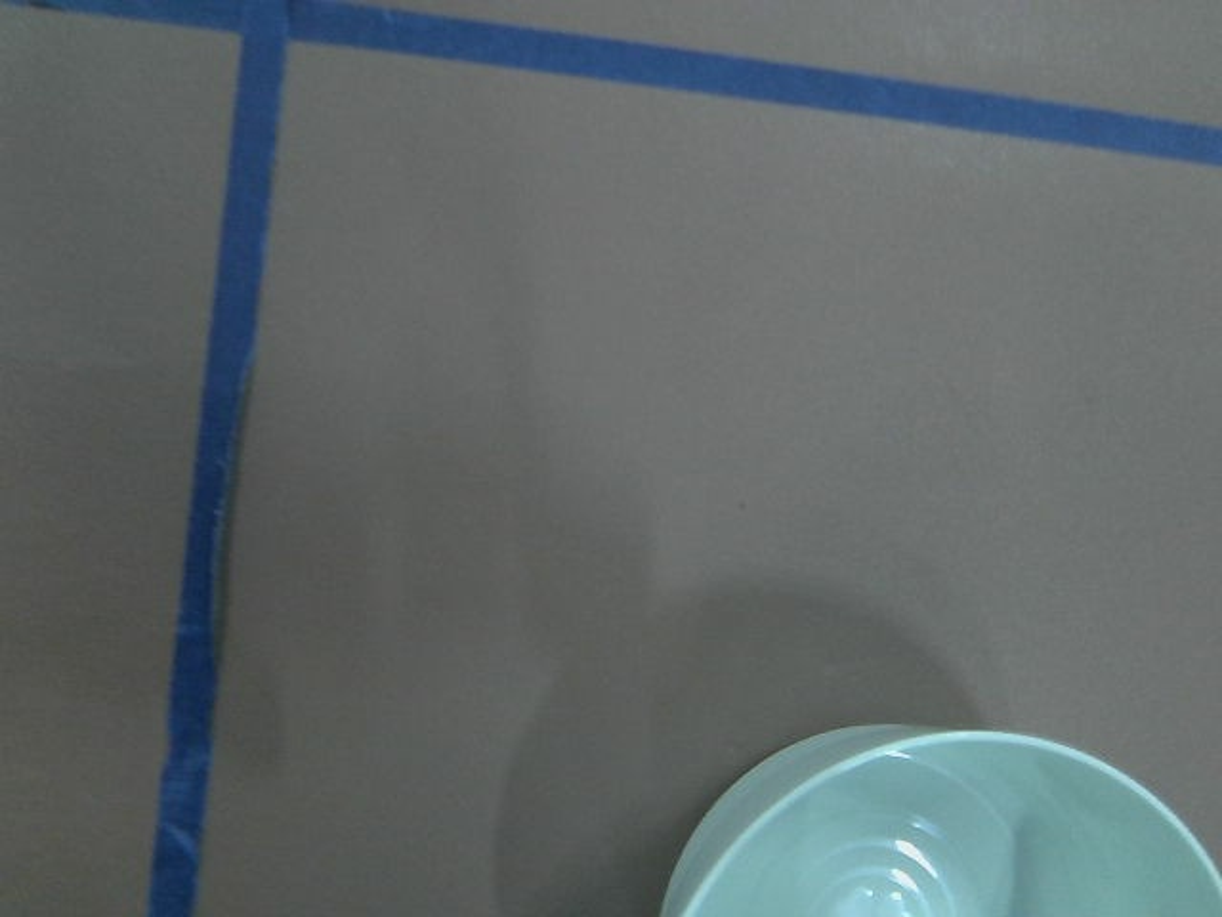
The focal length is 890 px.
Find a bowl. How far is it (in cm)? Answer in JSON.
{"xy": [863, 820], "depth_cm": 19.4}
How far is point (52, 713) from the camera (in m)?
0.186
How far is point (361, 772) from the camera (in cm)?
19.3
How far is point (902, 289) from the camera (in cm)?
20.7
